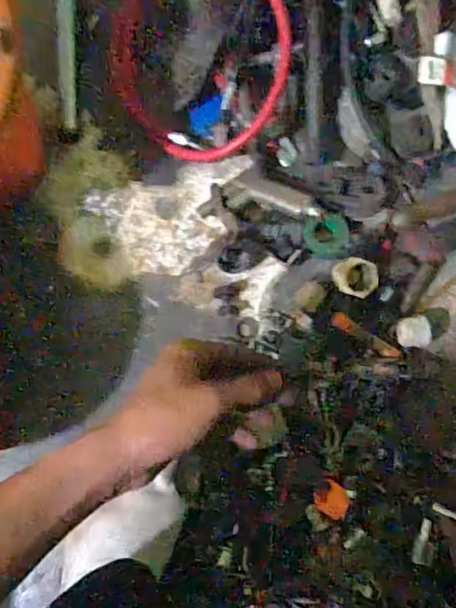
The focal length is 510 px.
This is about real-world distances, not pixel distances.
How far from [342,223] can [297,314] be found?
9.8cm

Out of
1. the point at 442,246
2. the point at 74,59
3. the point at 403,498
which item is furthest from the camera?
the point at 74,59

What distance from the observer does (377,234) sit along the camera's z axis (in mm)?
497

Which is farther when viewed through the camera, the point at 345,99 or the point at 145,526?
the point at 345,99

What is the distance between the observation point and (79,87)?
561 millimetres

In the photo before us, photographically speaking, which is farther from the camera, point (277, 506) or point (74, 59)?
point (74, 59)

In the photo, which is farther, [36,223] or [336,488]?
[36,223]

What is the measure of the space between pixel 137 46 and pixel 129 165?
0.12 metres

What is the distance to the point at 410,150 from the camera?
0.51 metres

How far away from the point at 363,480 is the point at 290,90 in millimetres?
383

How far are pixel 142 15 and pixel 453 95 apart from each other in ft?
1.07

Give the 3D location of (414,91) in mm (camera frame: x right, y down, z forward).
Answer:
(184, -211, 510)

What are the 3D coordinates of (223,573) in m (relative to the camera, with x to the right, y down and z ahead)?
(-0.004, 0.253, 0.469)

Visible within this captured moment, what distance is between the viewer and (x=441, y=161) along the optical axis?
508 mm

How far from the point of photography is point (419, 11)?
0.50 meters

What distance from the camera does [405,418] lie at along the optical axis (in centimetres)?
46.5

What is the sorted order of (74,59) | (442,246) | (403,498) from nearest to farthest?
1. (403,498)
2. (442,246)
3. (74,59)

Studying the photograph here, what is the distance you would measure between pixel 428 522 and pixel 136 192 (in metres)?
0.43

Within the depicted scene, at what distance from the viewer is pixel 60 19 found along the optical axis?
1.907 feet

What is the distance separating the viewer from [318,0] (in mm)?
510

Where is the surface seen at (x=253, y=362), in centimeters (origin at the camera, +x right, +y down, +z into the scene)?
(2.5, 5.6, 48.6)

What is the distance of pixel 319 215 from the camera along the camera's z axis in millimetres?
494

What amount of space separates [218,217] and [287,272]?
91mm
